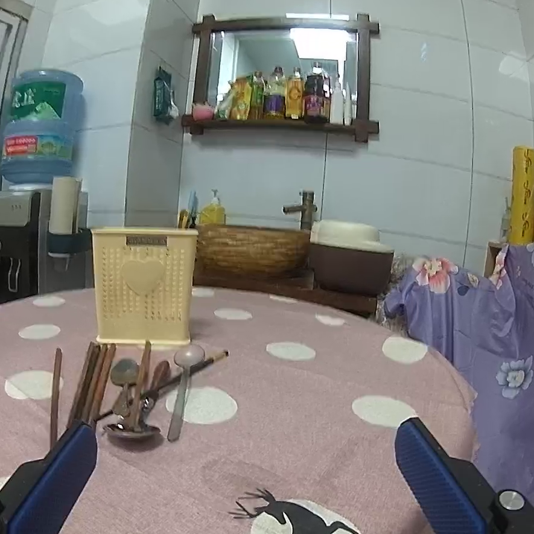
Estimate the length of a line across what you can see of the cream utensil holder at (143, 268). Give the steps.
Actual size ~ 13.1 cm
Edge pixels: (95, 285), (191, 287)
Size in pixels = sqrt((191 - 95)**2 + (287 - 285)**2) = 96 px
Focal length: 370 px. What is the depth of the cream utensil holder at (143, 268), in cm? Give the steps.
Distance = focal length * actual size / size in pixels = 370 * 13.1 / 96 = 50.5 cm
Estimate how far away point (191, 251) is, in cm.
48.0
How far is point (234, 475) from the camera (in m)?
0.26
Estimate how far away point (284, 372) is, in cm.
44.7
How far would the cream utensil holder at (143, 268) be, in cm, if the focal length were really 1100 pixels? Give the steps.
Distance = focal length * actual size / size in pixels = 1100 * 13.1 / 96 = 150.1 cm
